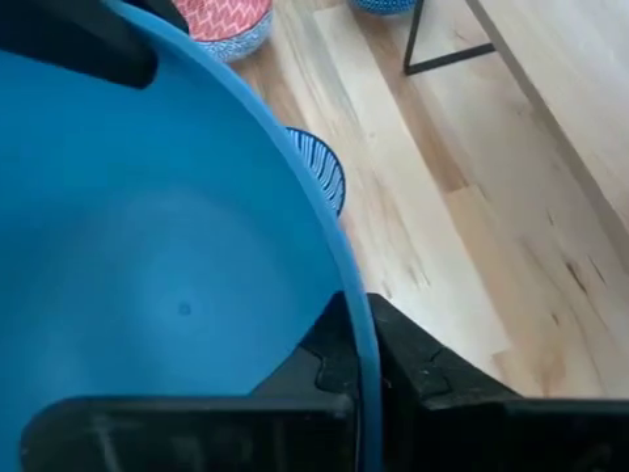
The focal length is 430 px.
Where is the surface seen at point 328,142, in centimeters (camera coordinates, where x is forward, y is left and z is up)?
(44.5, -1.4, 9.8)

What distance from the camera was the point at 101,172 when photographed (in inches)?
5.53

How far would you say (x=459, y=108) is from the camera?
1.498 feet

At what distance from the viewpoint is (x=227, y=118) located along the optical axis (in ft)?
0.371

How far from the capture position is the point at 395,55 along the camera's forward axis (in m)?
0.488

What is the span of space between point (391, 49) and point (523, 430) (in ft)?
1.696

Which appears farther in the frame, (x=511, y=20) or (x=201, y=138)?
(x=511, y=20)

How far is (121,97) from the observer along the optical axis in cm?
12.3

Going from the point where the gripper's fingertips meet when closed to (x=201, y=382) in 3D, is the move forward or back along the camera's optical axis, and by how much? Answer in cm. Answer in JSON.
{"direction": "forward", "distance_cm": 3.4}

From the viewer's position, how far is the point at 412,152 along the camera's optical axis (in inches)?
17.17

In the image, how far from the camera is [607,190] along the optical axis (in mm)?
240

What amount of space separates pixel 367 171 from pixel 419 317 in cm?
15.5

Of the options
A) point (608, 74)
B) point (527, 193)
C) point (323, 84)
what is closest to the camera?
point (608, 74)

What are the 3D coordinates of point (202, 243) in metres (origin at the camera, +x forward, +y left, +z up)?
(0.142, 0.037, -0.002)

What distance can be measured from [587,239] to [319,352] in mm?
406

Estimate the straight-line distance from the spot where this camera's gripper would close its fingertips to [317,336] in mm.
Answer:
32

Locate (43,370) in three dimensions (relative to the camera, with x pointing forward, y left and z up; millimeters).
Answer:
(149, 96, -48)

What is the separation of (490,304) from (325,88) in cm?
28.4

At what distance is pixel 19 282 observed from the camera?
0.148 metres

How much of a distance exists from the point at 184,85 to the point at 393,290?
0.299 m

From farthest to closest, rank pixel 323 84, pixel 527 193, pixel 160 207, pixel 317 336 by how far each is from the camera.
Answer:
pixel 323 84, pixel 527 193, pixel 160 207, pixel 317 336

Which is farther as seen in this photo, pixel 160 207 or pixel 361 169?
pixel 361 169

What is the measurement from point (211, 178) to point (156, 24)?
0.049m

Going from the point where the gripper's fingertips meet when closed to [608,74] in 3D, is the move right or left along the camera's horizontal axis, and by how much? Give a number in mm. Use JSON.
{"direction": "right", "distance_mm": 178}

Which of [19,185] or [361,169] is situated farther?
[361,169]

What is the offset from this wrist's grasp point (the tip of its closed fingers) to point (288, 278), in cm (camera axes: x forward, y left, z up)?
(1.9, 1.9, 0.7)

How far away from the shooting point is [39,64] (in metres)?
0.119
